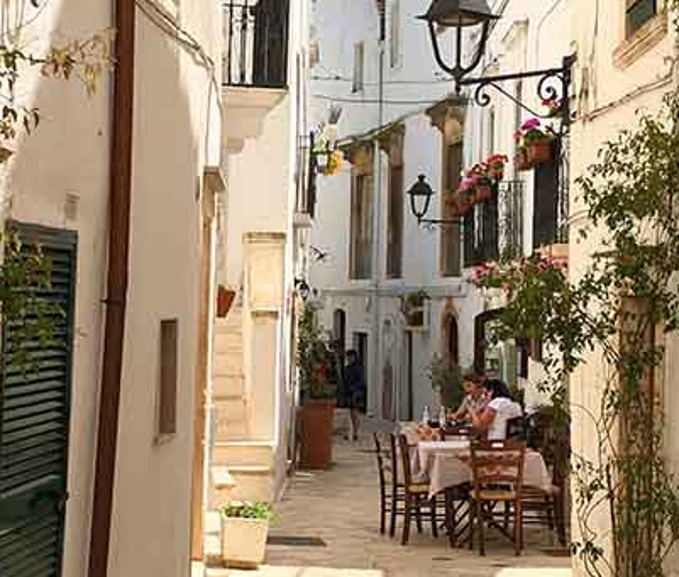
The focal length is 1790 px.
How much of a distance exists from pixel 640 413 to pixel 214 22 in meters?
4.04

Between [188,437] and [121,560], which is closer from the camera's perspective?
[121,560]

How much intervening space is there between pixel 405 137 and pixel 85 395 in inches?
1064

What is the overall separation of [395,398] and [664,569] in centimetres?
2600

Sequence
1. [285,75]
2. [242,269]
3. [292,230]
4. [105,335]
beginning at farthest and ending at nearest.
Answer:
[292,230] > [242,269] > [285,75] > [105,335]

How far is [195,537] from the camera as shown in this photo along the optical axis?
41.3 feet

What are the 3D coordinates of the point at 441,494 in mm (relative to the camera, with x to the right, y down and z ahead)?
(913, 1849, 16177)

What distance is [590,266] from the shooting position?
11353 mm

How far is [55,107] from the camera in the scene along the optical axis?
23.2 ft

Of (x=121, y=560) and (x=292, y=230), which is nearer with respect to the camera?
(x=121, y=560)

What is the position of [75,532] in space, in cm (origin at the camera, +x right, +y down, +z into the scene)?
(-114, 105, 783)

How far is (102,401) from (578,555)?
4.97m

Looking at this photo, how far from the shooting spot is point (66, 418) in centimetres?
748

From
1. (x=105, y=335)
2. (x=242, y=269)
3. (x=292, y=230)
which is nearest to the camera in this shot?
(x=105, y=335)

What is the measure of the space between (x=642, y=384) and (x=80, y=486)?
11.5 ft

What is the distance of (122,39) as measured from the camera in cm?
779

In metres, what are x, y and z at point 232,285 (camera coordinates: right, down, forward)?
(-1.12, -0.04, 18.88)

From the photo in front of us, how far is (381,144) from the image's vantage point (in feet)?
118

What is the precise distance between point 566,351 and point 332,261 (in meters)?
31.0

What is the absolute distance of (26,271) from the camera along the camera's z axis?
14.8 ft

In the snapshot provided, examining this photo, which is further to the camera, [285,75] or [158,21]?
[285,75]

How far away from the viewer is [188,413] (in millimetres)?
10772

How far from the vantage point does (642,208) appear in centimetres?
884
